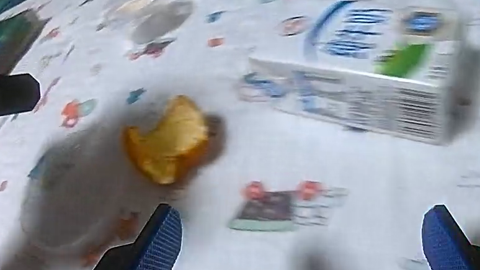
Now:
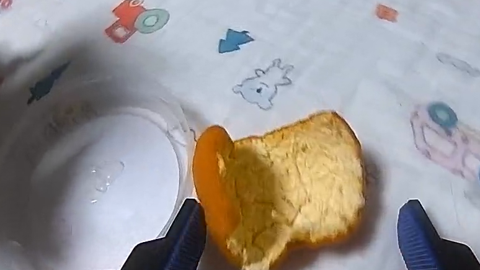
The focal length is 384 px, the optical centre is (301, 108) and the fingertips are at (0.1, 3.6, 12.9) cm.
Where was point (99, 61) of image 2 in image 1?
[65, 141]
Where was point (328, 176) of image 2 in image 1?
[188, 127]
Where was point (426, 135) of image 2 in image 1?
[243, 91]
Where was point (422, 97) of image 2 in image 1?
[238, 75]
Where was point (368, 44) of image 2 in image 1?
[206, 63]
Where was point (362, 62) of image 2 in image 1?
[204, 74]
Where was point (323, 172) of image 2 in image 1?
[185, 127]
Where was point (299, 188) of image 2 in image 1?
[177, 139]
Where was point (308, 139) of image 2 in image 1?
[176, 117]
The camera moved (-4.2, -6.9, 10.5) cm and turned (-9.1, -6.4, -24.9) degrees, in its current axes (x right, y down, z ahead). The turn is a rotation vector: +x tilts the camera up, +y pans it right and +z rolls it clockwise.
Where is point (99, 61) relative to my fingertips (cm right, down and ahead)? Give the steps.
Same point in image 1: (65, 141)
Lens distortion: too large to triangulate
Depth by eye ≈ 18.0 cm
Right of the camera ≈ -10.6 cm
Down from the camera ≈ -2.5 cm
Offset = (right, down, depth) − fingertips = (-10.6, -2.5, 18.0) − (0.1, 3.6, 12.9) = (-10.7, -6.1, 5.1) cm
If I closed now, would that point be between the fingertips? no
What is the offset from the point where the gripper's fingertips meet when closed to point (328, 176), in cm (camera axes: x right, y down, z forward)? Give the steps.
Same point in image 1: (188, 127)
Lens distortion: small
Corrected for the turn = (188, 127) rotated by (9.1, 6.4, 24.9) degrees = (246, 28)
Parallax in y = 28 − 176 = -148 px
Pixels from centre = 28 − 108 = -80 px
Depth = (focal length × move down − pixels from centre × move ahead) / parallax = (384 × (-6.9) − (-80) × 10.5) / (-148) = (-2649.6 − (-840)) / (-148) = -1809.6 / (-148) = 12.2 cm
Right of the camera = (x − centre x) × depth / focal length = (328 − 301) × 12.2 / 384 = 0.9 cm
Down from the camera = (y − centre y) × depth / focal length = (176 − 108) × 12.2 / 384 = 2.2 cm
Offset = (right, down, depth) − fingertips = (0.9, 2.2, 12.2) − (0.1, 3.6, 12.9) = (0.8, -1.4, -0.7) cm
If I closed now, would that point be between the fingertips? maybe
